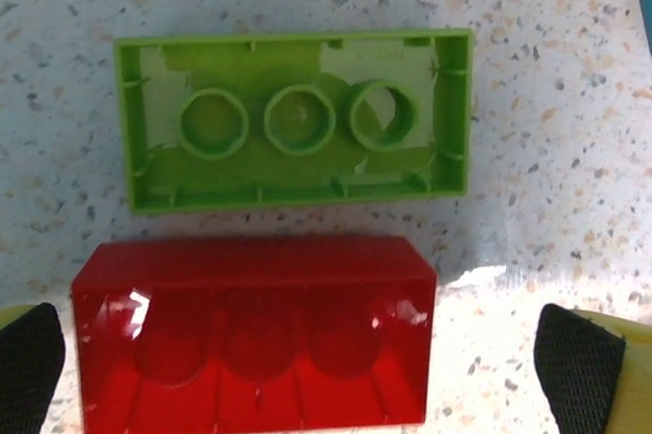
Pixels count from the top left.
- tool tip to the red lego at (261, 334) (inches): 0.3
